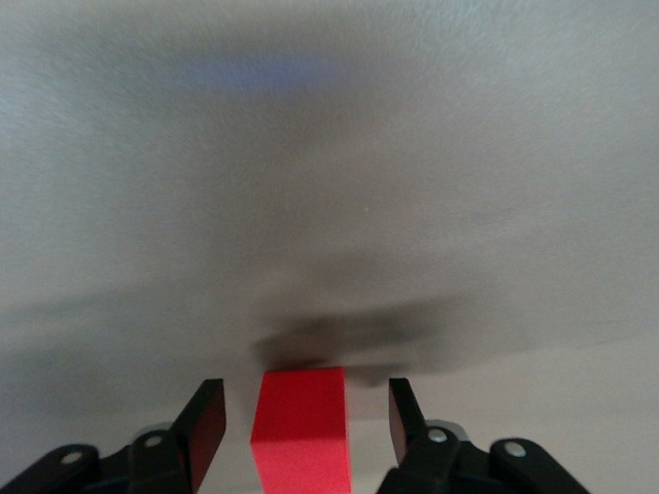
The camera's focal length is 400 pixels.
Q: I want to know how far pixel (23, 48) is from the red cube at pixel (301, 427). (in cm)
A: 14.8 cm
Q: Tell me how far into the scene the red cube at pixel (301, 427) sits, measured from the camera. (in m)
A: 0.146 m
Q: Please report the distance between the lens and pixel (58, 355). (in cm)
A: 16.6 cm
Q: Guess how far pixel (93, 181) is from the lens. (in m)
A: 0.129 m
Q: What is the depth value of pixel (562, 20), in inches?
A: 4.2 in
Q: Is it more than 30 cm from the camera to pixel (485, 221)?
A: no
